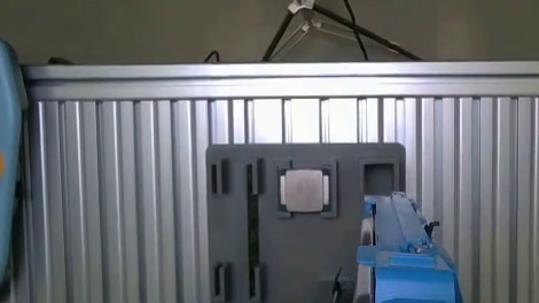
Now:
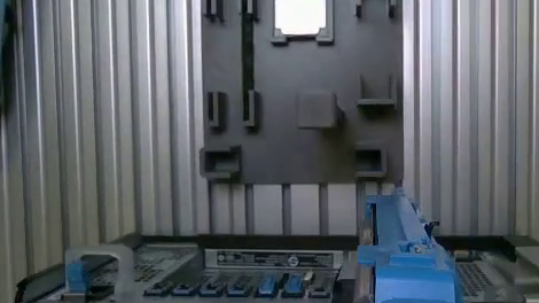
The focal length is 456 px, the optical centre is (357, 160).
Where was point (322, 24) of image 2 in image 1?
[326, 201]
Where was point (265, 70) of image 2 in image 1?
[270, 242]
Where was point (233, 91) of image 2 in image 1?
[239, 262]
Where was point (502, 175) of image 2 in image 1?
out of view
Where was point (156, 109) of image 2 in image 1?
[163, 276]
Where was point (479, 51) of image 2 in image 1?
[480, 221]
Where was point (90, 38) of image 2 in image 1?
[97, 206]
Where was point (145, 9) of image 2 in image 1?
[151, 179]
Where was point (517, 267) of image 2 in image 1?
out of view
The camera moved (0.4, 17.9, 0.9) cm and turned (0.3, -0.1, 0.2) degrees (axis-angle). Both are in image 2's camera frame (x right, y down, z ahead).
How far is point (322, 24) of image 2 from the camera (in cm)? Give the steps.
Same point in image 1: (326, 201)
Lens distortion: small
Corrected for the turn = (326, 201) rotated by (-0.3, 0.1, -0.2) degrees = (327, 204)
Disparity in y = 204 - 24 = 180 px
Pixels from centre = 204 - 160 = 44 px
Depth = (focal length * move down - pixels from centre * move ahead) / disparity = (456 * 17.9 - 44 * 0.9) / 180 = (8162.4 - 39.6) / 180 = 8122.8 / 180 = 45.1 cm
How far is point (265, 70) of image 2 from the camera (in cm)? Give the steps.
Same point in image 1: (270, 242)
Lens distortion: small
Corrected for the turn = (270, 242) rotated by (-0.3, 0.1, -0.2) degrees = (271, 245)
Disparity in y = 245 - 70 = 175 px
Pixels from centre = 245 - 160 = 85 px
Depth = (focal length * move down - pixels from centre * move ahead) / disparity = (456 * 17.9 - 85 * 0.9) / 175 = (8162.4 - 76.5) / 175 = 8085.9 / 175 = 46.2 cm
